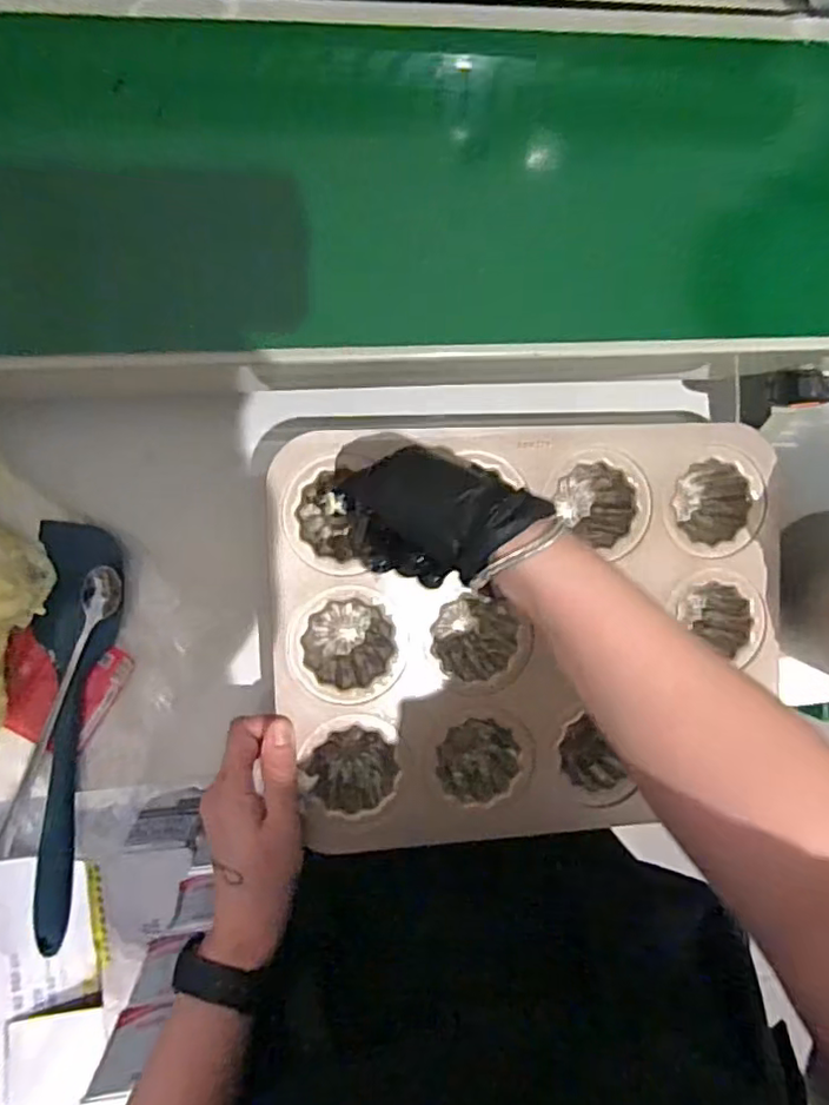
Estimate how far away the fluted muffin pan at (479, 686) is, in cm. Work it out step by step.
Edge pixels: (272, 643), (778, 643)
Physical span ~ 33.0 cm
Span in the image = 778 - 272 = 506 px
Focal length ~ 700 px
Depth = focal length * physical span / span in the image = 700 * 33.0 / 506 = 45.7 cm
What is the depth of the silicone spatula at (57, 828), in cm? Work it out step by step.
Edge pixels: (83, 523), (60, 948)
Physical span ~ 27.0 cm
Span in the image = sqrt((83 - 60)**2 + (948 - 523)**2) = 426 px
Depth = focal length * physical span / span in the image = 700 * 27.0 / 426 = 44.4 cm
